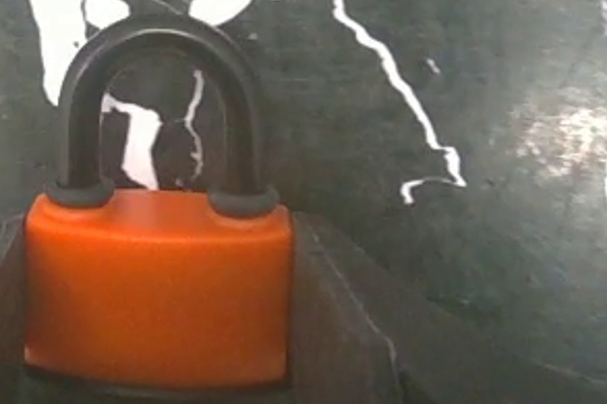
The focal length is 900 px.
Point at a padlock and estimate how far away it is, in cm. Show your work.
Pixel: (158, 266)
Endpoints: (25, 239), (292, 245)
Apparent span = √((292 - 25)² + (245 - 239)²) = 267 px
Actual span ≈ 3.9 cm
Depth = focal length · actual span / apparent span = 900 · 3.9 / 267 = 13.1 cm
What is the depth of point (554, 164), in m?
0.140
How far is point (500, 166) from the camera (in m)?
0.142
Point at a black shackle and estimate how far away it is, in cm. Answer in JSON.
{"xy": [146, 34], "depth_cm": 14.4}
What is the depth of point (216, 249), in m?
0.128
